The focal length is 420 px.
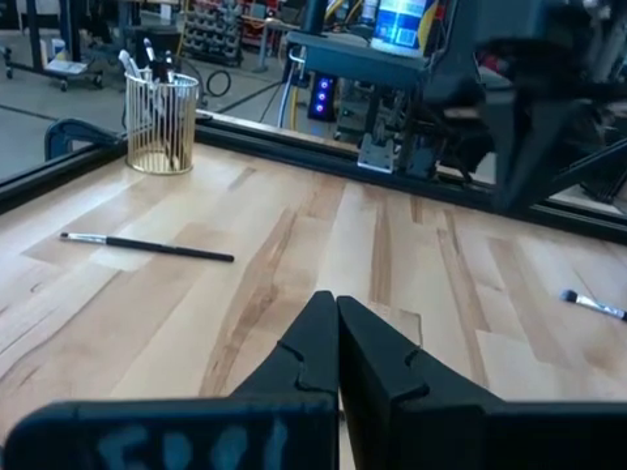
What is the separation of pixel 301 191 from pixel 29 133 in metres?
2.849

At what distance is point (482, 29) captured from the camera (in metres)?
0.268

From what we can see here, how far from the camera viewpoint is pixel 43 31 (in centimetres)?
358.9

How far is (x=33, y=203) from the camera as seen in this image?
0.376 meters

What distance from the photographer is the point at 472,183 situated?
59.9cm

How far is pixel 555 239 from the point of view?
21.29 inches

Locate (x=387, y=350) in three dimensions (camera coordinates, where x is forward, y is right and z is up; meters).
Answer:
(0.074, 0.013, -0.020)

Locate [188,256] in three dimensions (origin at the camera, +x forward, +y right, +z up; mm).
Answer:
(349, -104, -18)

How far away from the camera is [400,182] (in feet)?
1.905

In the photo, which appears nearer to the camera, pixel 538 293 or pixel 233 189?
pixel 538 293

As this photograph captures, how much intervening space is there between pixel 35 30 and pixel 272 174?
13.224 feet

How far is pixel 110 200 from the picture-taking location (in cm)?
40.7

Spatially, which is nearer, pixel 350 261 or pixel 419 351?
pixel 419 351

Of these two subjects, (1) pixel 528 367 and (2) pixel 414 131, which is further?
(2) pixel 414 131

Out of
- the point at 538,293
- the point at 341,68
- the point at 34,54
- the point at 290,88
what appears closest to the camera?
the point at 538,293

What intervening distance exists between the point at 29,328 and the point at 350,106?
11.099 feet

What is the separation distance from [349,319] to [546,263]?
46.3 cm

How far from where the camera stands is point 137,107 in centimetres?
46.1

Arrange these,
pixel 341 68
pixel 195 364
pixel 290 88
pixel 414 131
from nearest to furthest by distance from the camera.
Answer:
pixel 195 364 → pixel 414 131 → pixel 341 68 → pixel 290 88

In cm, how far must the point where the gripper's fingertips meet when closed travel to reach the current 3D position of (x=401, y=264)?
30.9

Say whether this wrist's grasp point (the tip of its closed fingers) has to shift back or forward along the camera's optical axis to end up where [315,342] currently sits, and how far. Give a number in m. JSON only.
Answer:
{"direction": "back", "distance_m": 0.033}

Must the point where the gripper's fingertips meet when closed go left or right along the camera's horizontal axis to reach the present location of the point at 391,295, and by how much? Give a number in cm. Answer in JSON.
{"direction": "right", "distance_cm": 5.8}

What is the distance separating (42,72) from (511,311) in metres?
4.242

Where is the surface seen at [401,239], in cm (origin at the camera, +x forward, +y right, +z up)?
(45.5, 9.4, -0.5)

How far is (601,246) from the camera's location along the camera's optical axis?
1.815 feet

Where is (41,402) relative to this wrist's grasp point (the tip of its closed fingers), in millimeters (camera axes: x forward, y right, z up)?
(99, -146, -65)

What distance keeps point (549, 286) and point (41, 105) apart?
3.743 m
